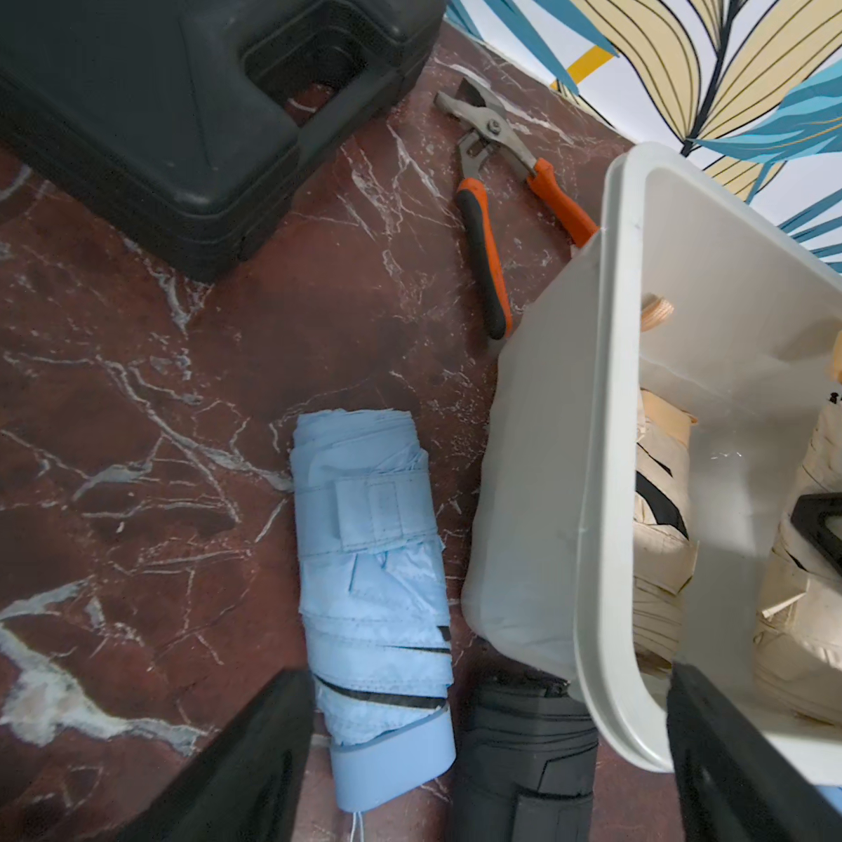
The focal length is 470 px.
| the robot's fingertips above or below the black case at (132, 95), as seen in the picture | below |
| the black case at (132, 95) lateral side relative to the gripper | left |
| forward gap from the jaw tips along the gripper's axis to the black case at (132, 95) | 0.157 metres |
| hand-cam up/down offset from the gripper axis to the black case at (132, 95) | 0.111 metres up |
